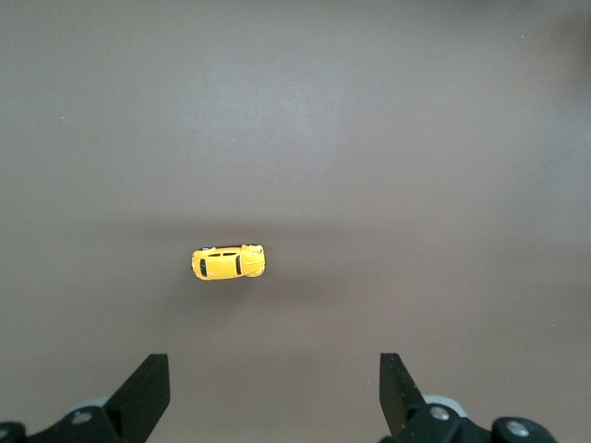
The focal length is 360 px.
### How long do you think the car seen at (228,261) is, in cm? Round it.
About 11 centimetres.

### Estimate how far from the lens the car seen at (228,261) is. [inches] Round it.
About 20 inches.

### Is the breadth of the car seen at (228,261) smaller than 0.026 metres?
No.

